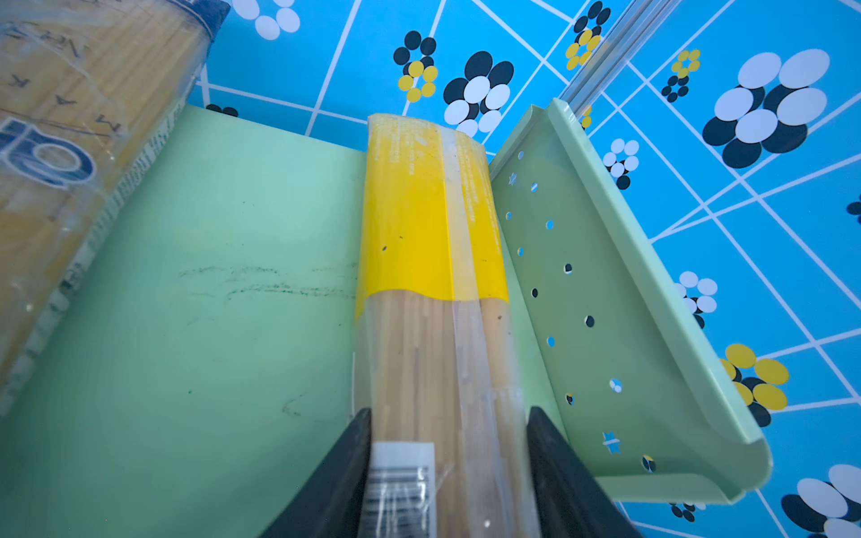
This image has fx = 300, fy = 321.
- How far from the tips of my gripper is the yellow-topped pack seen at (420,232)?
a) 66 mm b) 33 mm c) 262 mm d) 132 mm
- a
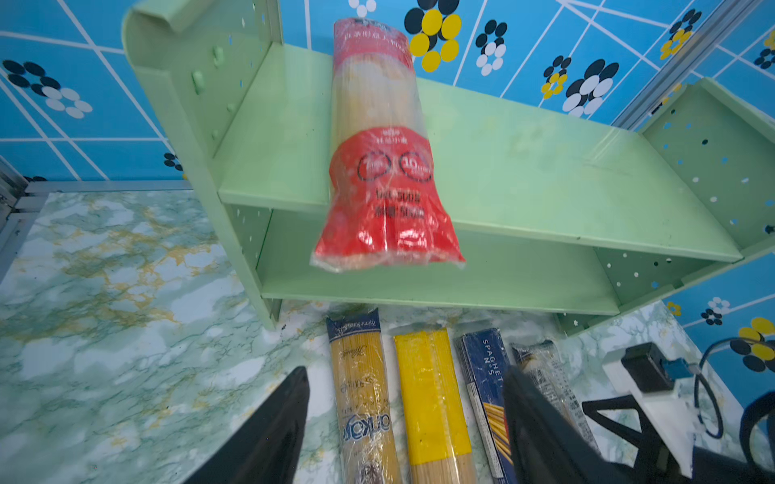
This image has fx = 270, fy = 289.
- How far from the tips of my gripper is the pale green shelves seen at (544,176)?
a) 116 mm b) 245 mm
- b
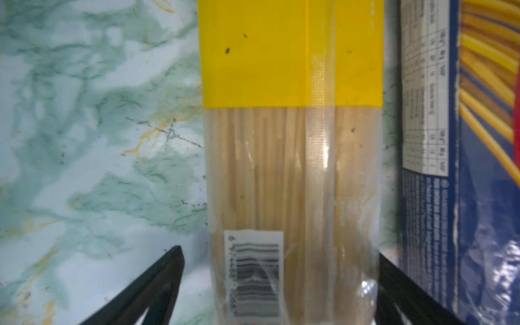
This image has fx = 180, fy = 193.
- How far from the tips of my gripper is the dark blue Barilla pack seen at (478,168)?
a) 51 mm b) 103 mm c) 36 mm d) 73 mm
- b
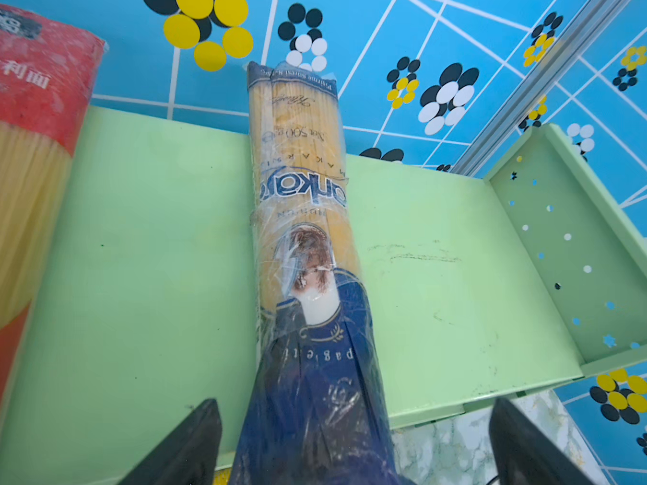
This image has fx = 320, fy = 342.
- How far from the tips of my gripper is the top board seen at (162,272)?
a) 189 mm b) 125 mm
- b
